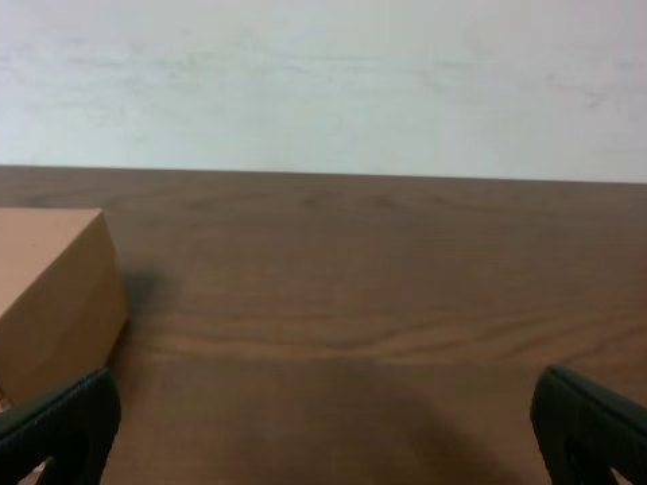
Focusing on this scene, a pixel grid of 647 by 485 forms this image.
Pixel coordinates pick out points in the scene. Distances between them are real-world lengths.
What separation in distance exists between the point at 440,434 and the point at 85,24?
57.5 cm

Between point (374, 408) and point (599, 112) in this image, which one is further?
point (599, 112)

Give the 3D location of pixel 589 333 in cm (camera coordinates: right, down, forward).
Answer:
(22.2, 7.6, 36.4)

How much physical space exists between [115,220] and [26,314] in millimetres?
287

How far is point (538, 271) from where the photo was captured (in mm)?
438

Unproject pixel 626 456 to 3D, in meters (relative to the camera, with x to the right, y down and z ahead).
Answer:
(0.047, 0.033, 0.067)

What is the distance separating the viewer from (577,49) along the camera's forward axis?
0.540 metres

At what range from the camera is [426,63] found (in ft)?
1.793

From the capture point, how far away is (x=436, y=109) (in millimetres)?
578

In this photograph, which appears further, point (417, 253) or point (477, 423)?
point (417, 253)

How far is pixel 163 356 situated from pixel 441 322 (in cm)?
22.2

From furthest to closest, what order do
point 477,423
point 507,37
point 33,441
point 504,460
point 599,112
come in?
point 599,112 > point 507,37 > point 477,423 > point 504,460 > point 33,441

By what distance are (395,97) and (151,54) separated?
0.311 m

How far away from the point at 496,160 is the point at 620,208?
0.167 meters

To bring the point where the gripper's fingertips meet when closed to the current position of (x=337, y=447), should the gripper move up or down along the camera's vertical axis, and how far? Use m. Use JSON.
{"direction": "down", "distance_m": 0.091}

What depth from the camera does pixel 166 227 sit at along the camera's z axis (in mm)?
481

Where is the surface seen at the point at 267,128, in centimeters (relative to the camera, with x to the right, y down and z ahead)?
(-7.5, -15.3, 58.8)

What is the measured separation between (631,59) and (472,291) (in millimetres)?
400

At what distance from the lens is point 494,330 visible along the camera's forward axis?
1.188 feet

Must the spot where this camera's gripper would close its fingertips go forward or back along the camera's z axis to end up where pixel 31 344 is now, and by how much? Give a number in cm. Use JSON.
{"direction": "forward", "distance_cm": 12.8}

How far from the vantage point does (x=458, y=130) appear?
0.593m

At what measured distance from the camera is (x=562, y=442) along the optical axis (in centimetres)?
8.4

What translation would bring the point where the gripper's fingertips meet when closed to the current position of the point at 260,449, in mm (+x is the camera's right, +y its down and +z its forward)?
(-37, 91, 169)

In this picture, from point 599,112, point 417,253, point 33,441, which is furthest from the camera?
point 599,112

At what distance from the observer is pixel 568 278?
1.406 feet

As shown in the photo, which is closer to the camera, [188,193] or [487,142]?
[188,193]

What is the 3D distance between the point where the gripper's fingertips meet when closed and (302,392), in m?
0.218
